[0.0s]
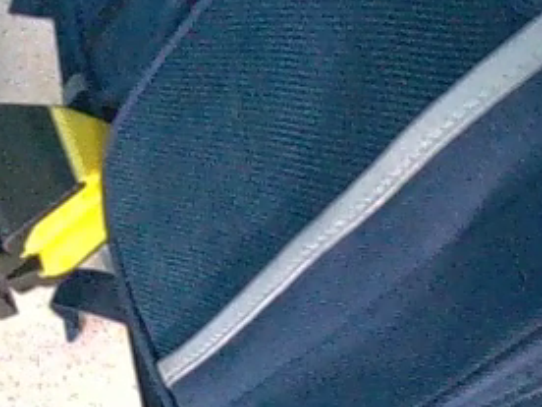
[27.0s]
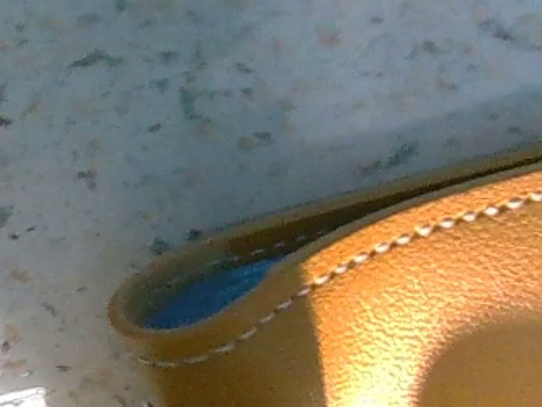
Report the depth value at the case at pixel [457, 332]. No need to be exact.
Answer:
3 inches
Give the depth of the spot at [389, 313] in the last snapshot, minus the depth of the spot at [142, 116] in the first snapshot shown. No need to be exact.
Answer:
-8 inches
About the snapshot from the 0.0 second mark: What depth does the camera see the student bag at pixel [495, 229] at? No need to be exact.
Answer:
7 inches
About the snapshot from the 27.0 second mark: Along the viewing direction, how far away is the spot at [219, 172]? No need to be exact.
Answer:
3 inches
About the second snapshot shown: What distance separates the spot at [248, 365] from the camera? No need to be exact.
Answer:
3 inches
